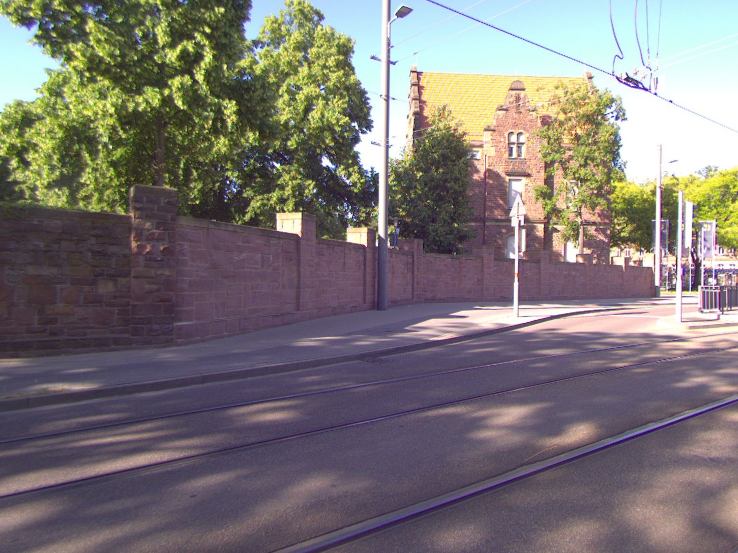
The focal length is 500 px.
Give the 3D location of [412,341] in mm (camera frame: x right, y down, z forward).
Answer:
(913, 1310, 10415)

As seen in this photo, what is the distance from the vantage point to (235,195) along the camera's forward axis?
38238mm

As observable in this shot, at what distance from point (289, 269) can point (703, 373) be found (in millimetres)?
8989

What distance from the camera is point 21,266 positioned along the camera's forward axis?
8160 millimetres

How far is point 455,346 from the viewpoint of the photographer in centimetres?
1015

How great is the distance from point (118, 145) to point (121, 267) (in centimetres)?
1014

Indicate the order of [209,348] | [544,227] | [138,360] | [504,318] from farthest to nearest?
1. [544,227]
2. [504,318]
3. [209,348]
4. [138,360]

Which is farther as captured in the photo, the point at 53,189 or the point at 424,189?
the point at 424,189

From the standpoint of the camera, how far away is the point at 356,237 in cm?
1674

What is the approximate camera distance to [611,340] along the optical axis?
11504 mm

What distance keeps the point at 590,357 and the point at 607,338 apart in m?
3.03

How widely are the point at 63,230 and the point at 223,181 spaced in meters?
27.6

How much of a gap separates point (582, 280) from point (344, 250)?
20.1 metres

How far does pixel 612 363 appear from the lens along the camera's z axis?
8.62m

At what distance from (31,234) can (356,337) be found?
19.3 feet

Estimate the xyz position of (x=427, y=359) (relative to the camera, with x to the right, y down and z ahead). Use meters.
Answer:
(1.03, 1.39, 8.77)

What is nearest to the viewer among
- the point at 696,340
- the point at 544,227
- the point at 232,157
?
the point at 696,340

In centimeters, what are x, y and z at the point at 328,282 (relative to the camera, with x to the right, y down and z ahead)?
(-117, 17, 1463)

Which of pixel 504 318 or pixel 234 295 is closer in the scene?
pixel 234 295

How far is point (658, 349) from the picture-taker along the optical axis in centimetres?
1002

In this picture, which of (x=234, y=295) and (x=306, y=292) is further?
(x=306, y=292)

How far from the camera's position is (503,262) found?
25363mm

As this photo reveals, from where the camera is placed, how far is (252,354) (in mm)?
8323
